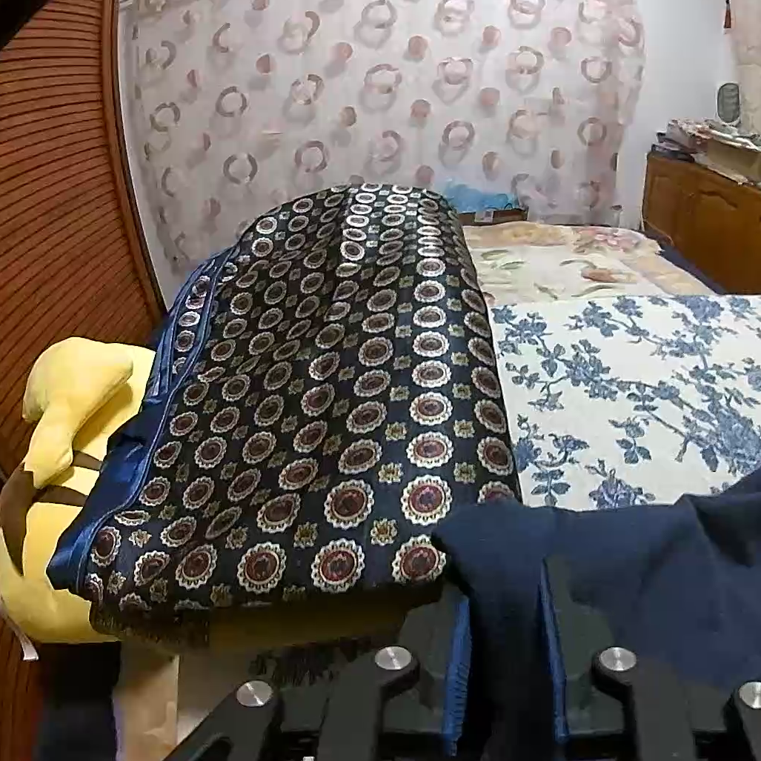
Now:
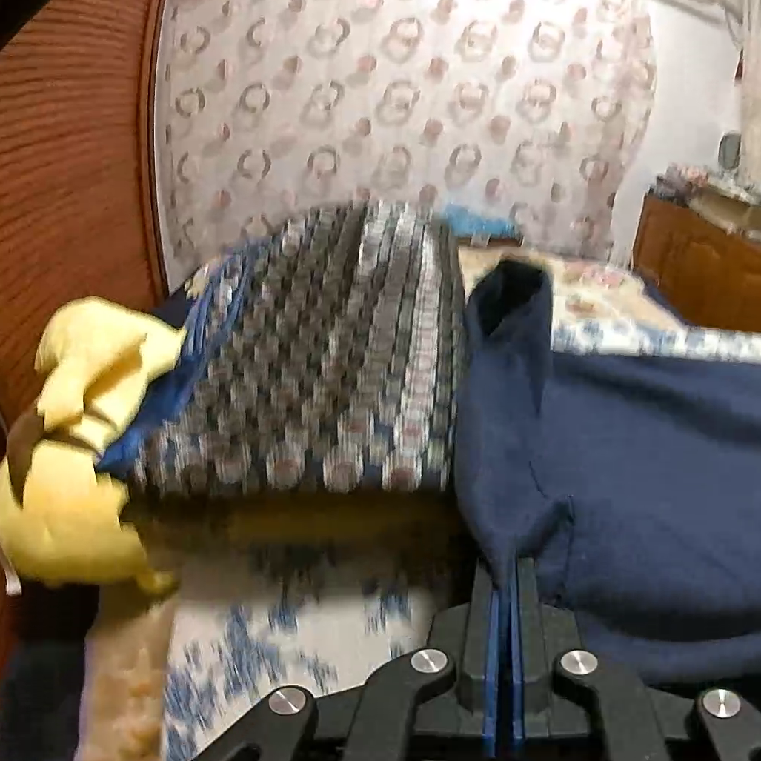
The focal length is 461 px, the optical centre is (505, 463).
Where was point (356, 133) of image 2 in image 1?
[341, 123]
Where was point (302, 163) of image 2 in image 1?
[290, 160]
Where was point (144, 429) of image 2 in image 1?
[96, 521]
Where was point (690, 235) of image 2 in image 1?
[700, 190]
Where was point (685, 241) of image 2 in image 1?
[695, 197]
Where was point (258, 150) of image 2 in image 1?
[243, 154]
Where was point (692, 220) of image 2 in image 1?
[700, 174]
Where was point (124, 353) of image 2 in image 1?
[110, 392]
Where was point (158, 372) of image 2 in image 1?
[119, 429]
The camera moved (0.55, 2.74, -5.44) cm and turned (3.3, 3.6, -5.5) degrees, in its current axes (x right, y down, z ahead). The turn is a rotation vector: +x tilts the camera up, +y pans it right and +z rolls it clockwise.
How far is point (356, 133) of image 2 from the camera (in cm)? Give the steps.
In image 1: (341, 123)
Lens distortion: too large to triangulate
Depth ≈ 149.2 cm
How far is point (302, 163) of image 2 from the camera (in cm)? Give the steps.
In image 1: (290, 160)
Lens distortion: too large to triangulate
Depth ≈ 151.1 cm
